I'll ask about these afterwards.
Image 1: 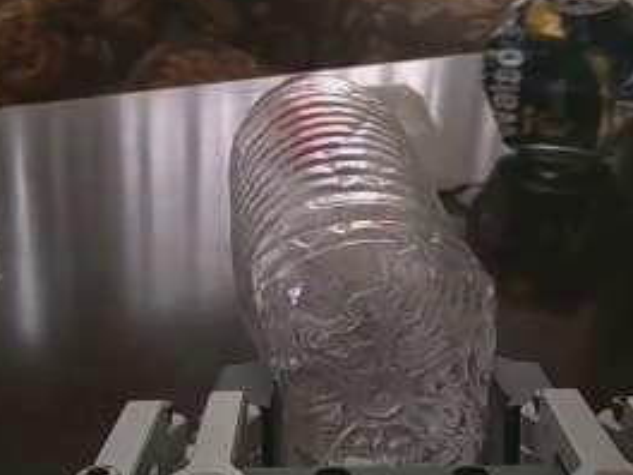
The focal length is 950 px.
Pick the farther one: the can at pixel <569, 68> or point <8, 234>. can at pixel <569, 68>
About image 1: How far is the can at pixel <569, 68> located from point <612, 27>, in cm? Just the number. 3.3
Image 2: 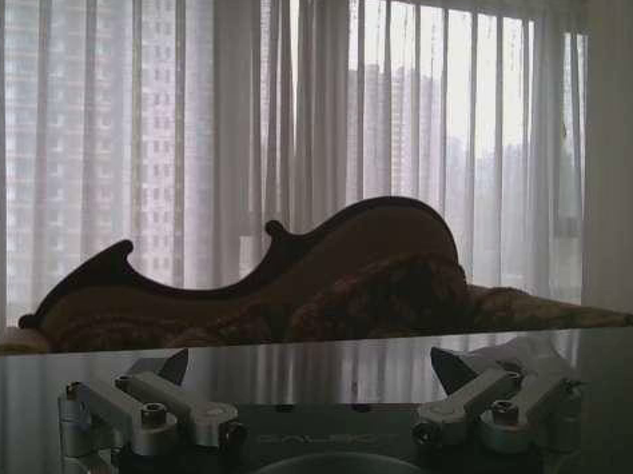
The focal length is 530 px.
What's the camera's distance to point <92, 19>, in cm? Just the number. 230.1
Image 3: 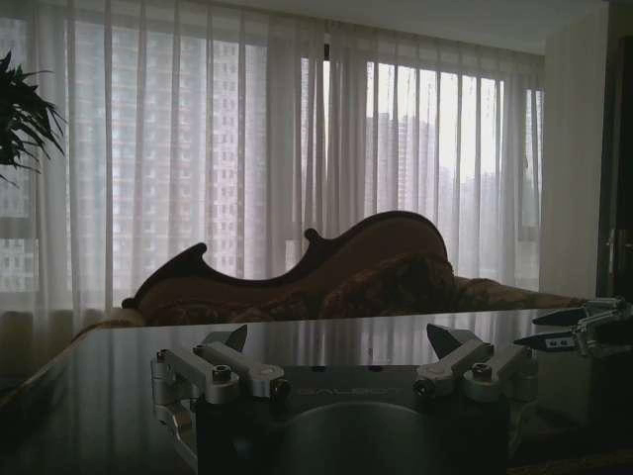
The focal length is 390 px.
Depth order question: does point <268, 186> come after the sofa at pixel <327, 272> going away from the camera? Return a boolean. true
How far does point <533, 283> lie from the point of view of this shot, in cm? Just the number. 311.7
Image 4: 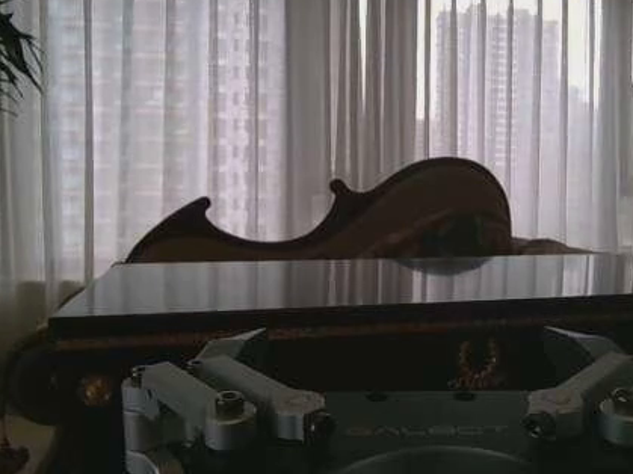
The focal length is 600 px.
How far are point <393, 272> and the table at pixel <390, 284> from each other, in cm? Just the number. 10.8
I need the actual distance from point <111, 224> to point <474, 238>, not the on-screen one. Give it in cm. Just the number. 173.0
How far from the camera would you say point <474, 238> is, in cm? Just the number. 234.6
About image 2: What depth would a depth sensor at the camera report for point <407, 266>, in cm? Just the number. 190.9
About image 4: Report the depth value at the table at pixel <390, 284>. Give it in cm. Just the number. 98.9
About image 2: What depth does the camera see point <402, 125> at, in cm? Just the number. 285.7
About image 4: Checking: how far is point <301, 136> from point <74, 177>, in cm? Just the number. 109.6
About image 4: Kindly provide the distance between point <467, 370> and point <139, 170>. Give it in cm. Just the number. 239.1
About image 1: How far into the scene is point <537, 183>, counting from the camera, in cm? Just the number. 54.4
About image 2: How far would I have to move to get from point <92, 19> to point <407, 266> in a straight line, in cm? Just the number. 176.4
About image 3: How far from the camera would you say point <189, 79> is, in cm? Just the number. 238.7
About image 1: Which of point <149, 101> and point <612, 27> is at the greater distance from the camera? point <149, 101>
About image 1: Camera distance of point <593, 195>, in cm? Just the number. 53.4
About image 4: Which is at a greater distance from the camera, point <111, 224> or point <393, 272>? point <111, 224>
